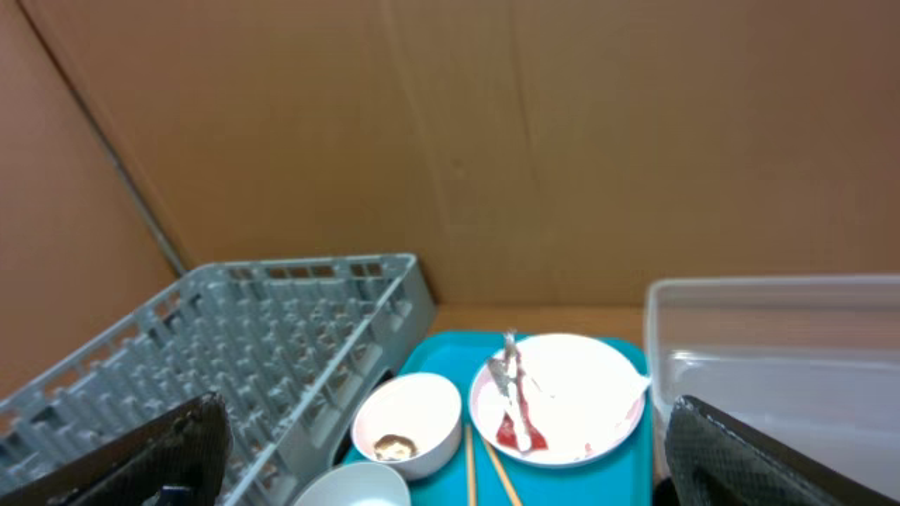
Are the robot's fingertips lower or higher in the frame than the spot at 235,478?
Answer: higher
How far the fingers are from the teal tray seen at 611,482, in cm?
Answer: 39.1 centimetres
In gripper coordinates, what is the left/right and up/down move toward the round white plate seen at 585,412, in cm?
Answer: right by 14.6 centimetres, down by 28.5 centimetres
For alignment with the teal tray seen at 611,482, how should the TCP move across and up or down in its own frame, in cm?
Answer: right by 14.8 centimetres, down by 29.1 centimetres
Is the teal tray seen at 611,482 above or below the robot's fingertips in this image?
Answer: below
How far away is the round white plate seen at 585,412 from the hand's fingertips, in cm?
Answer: 43.7 centimetres
